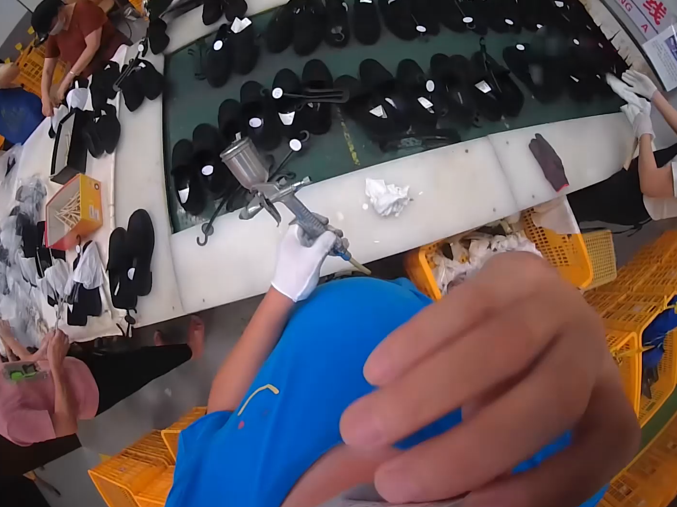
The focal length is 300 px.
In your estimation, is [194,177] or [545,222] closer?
[194,177]

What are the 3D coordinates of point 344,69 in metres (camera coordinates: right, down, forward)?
(0.015, -0.564, 0.780)

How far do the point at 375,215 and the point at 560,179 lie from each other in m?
0.583

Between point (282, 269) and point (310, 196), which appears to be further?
point (310, 196)

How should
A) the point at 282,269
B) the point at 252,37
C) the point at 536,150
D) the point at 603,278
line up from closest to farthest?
the point at 282,269 < the point at 536,150 < the point at 252,37 < the point at 603,278

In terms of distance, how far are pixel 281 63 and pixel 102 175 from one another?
734 mm

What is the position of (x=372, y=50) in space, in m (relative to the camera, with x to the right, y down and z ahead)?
(0.108, -0.657, 0.788)

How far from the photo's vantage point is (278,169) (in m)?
0.796

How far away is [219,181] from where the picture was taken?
76.9 cm

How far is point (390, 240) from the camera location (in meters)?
0.721

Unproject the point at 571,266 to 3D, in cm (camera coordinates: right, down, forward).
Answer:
(88.5, 6.3, 86.3)

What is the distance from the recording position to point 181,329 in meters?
1.460

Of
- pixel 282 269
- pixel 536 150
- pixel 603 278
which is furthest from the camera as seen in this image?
pixel 603 278

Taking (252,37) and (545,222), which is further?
(545,222)

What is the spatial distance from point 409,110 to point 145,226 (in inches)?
33.47

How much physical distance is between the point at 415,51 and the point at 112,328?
4.430 feet

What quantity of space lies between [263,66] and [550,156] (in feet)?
3.099

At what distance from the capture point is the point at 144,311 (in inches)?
28.94

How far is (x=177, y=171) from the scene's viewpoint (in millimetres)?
764

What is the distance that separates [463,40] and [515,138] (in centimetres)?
42.5

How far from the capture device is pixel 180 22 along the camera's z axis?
76.7 centimetres

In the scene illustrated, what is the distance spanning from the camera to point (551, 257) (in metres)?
0.988

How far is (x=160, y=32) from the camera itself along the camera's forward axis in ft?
2.528
